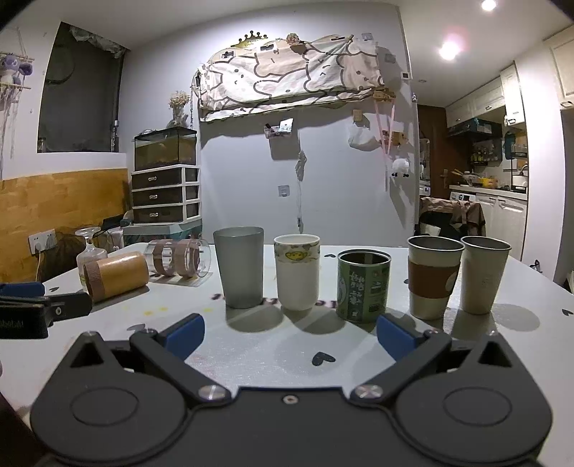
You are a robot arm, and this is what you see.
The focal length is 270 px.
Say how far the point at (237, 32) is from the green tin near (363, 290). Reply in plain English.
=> The estimated distance from the green tin near (363, 290) to the point at (237, 32) is 154.1 cm.
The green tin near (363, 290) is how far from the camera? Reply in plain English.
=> From the lens, the green tin near (363, 290) is about 32.2 cm away.
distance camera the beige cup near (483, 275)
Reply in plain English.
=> Relative to the camera, the beige cup near (483, 275) sits at a depth of 29.3 cm.
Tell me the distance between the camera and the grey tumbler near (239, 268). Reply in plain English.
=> The grey tumbler near (239, 268) has a depth from the camera of 36.9 cm.
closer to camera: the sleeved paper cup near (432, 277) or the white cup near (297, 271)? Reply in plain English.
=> In the depth comparison of the sleeved paper cup near (432, 277) and the white cup near (297, 271), the closer one is the sleeved paper cup.
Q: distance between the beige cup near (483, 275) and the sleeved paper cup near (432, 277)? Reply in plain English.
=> The straight-line distance between the beige cup near (483, 275) and the sleeved paper cup near (432, 277) is 8.2 cm.
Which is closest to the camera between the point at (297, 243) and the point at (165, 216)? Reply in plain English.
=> Out of the point at (297, 243) and the point at (165, 216), closest to the camera is the point at (297, 243).
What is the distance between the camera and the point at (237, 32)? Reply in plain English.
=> From the viewpoint of this photo, the point at (237, 32) is 110.5 cm away.
